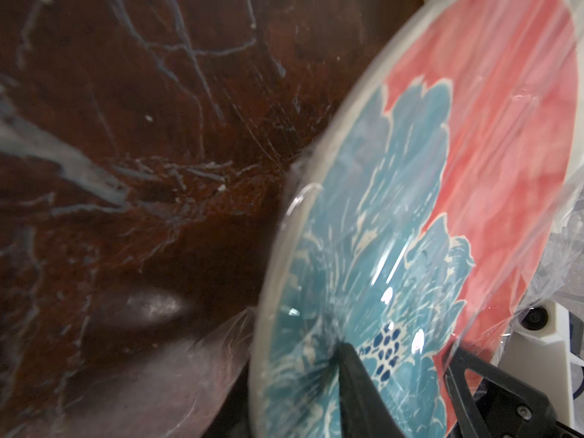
A string stretched from pixel [528, 329] to the plastic wrap at [504, 159] would measure 16 cm.
The camera depth at pixel [528, 329] is 19 cm.
Depth-wise, of pixel [261, 406] and pixel [207, 395], the nearer is pixel [261, 406].
The plastic wrap at [504, 159] lies at roughly 12 cm from the camera.
